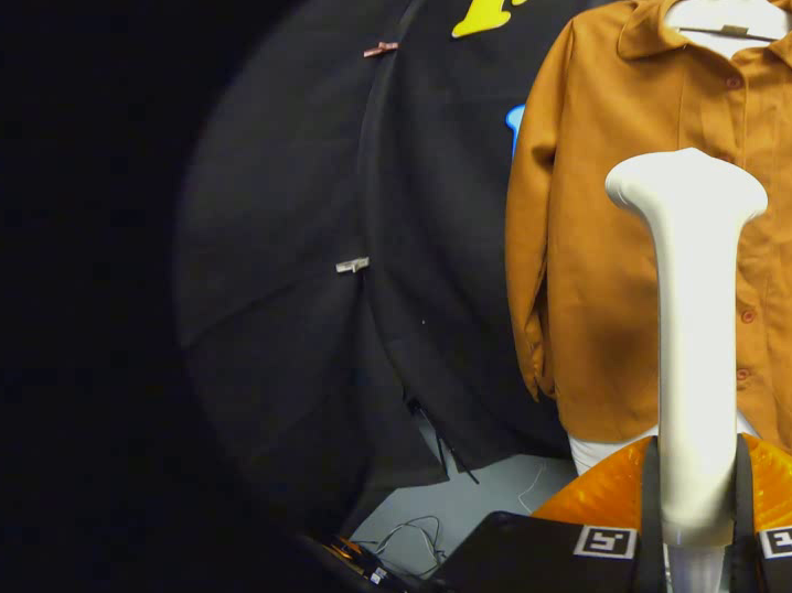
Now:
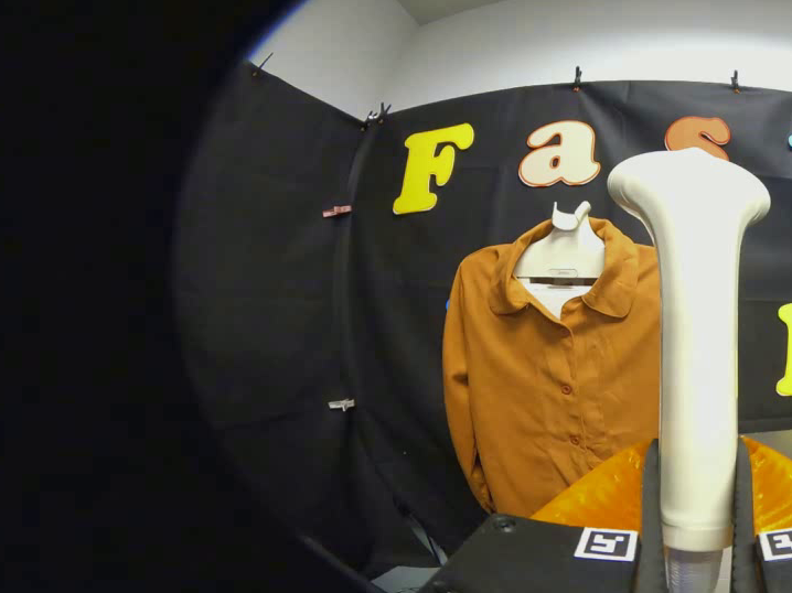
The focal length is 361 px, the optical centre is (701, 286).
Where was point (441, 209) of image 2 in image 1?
[516, 26]
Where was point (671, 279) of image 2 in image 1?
moved
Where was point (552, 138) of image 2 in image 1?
out of view
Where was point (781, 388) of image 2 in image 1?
out of view
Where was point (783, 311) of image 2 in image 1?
out of view
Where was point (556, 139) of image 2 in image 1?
out of view
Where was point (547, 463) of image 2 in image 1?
hidden
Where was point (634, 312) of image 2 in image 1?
out of view
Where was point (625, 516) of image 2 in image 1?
on the gripper
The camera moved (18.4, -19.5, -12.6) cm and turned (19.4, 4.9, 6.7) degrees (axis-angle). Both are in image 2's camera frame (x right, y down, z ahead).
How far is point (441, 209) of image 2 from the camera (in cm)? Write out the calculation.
Match in image 1: (516, 26)
Lens distortion: too large to triangulate
Estimated depth ≈ 83.8 cm
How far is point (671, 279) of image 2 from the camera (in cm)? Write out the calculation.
Match in image 1: it moved, so can't triangulate
Estimated depth ≈ 13.3 cm
